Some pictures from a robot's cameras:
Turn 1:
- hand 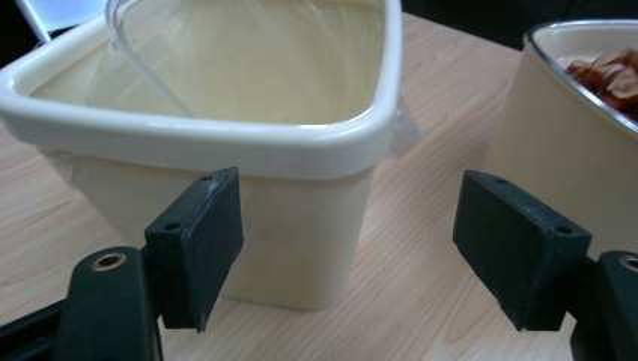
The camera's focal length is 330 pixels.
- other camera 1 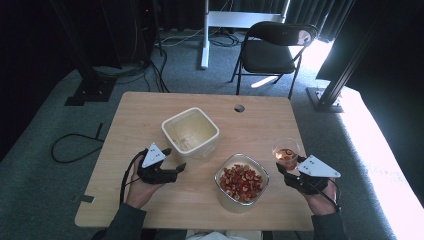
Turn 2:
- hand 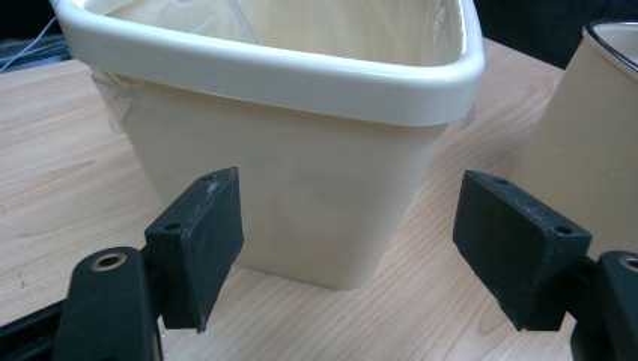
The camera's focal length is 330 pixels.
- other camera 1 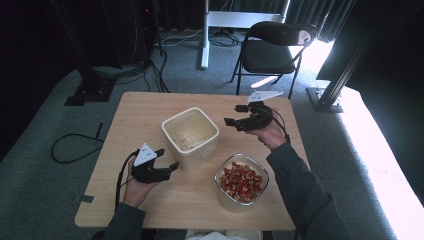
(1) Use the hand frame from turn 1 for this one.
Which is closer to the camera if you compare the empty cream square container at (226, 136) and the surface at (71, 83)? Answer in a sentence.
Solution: The empty cream square container at (226, 136) is the nearer one.
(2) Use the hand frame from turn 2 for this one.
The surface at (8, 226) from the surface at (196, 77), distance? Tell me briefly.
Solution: About 21.0 cm, straight-line.
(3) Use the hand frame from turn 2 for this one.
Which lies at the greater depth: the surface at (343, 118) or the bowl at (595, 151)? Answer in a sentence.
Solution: That would be the bowl at (595, 151).
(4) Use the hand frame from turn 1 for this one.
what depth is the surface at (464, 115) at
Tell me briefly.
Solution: Roughly 36.3 cm from the viewpoint.
